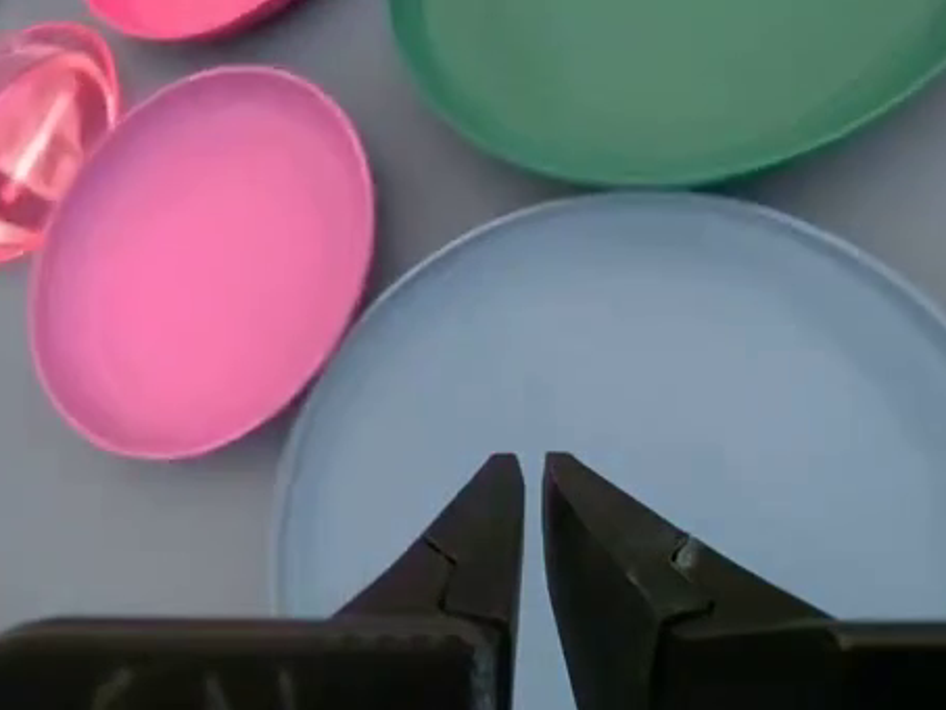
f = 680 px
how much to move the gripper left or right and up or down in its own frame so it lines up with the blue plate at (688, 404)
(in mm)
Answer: right: 71 mm, then down: 42 mm
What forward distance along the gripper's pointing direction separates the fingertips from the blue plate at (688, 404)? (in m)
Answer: ~0.124 m
